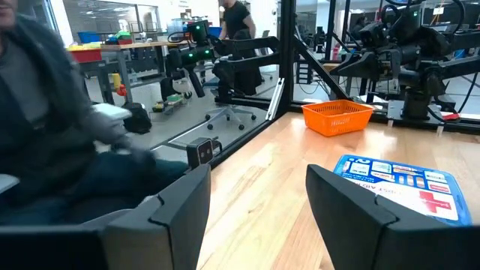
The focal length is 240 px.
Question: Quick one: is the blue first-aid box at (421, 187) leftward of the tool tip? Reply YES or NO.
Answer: NO.

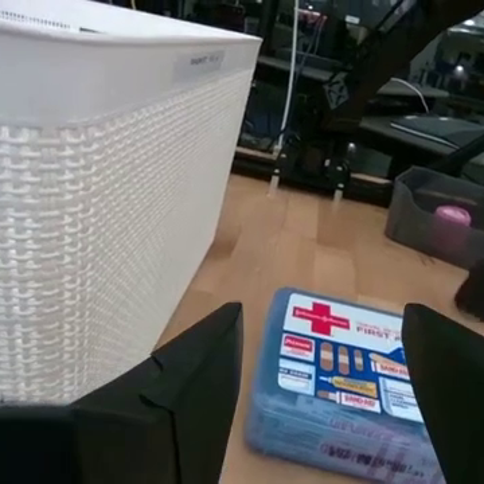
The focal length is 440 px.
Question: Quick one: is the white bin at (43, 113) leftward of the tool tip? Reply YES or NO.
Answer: YES.

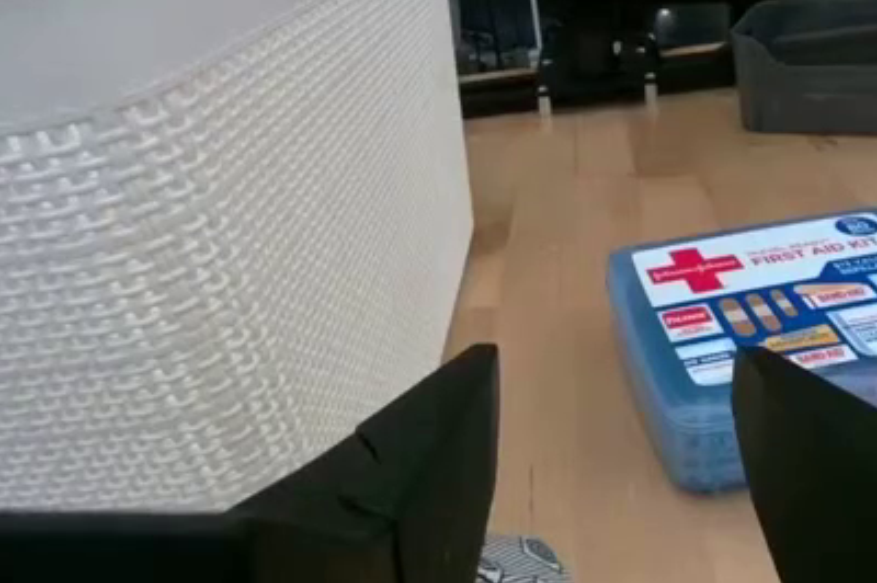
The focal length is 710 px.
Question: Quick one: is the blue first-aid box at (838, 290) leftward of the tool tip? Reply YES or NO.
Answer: NO.

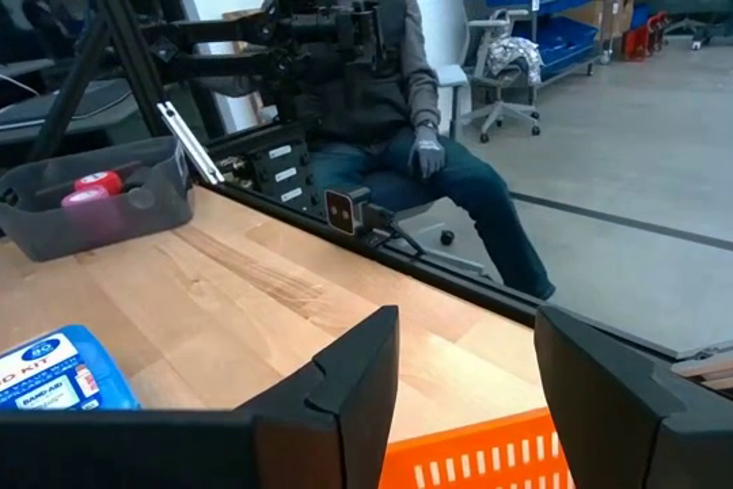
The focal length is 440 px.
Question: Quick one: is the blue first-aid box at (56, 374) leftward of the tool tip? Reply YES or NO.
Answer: YES.

